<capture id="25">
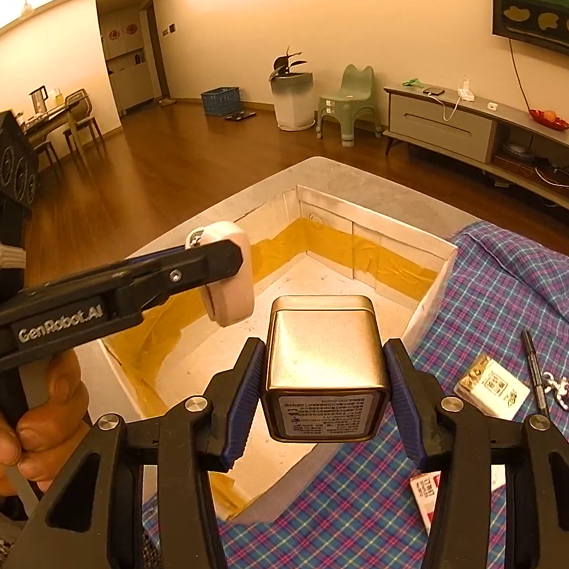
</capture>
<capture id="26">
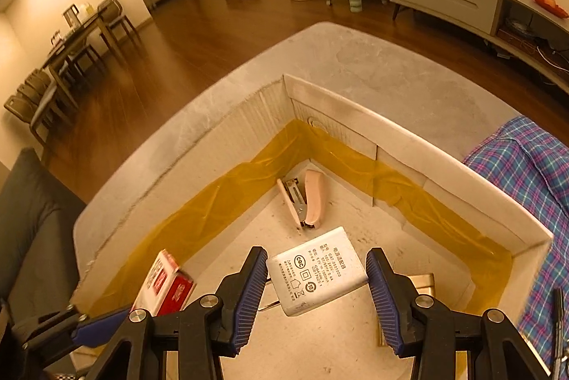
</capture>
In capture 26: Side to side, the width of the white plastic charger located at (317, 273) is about 4.0 centimeters.
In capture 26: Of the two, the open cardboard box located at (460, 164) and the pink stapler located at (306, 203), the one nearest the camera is the open cardboard box.
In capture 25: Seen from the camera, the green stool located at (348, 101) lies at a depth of 172.2 centimeters.
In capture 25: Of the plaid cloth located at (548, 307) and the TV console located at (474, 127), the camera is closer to the plaid cloth.
